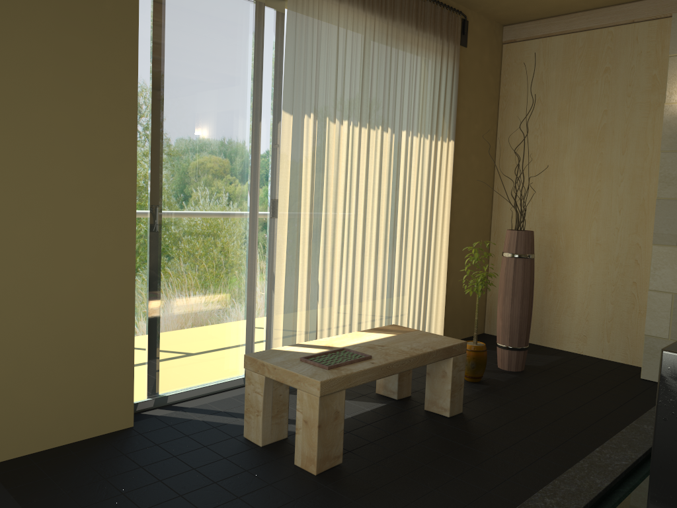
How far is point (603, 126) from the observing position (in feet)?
14.6

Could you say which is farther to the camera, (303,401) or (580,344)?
(580,344)

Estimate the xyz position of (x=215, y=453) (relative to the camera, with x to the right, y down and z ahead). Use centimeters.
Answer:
(-55, 92, 260)

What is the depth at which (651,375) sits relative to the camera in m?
3.96

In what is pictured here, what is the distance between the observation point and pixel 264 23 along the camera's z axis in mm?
3396

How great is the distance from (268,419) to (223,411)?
491 millimetres

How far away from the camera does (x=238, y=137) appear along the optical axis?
3.35 metres

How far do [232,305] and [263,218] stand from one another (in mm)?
556

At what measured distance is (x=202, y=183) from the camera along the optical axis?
321 cm

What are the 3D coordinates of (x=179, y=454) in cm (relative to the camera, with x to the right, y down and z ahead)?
(-70, 92, 257)

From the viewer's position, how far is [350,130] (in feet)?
12.1

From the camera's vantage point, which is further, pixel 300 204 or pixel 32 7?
pixel 300 204

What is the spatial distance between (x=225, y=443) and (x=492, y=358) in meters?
2.37

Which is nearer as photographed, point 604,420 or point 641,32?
point 604,420

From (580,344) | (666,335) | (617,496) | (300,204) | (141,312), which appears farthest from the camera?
(580,344)

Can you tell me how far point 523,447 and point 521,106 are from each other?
3.05m

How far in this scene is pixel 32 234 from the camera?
2446 millimetres

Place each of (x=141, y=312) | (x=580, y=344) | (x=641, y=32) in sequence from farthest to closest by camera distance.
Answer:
(x=580, y=344), (x=641, y=32), (x=141, y=312)

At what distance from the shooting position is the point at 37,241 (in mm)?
2464

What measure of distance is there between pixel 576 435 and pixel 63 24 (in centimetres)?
307

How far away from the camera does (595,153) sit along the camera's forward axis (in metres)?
4.49

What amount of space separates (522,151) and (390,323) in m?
1.92

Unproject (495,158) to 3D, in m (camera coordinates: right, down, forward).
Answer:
(1.36, -0.75, 5.08)
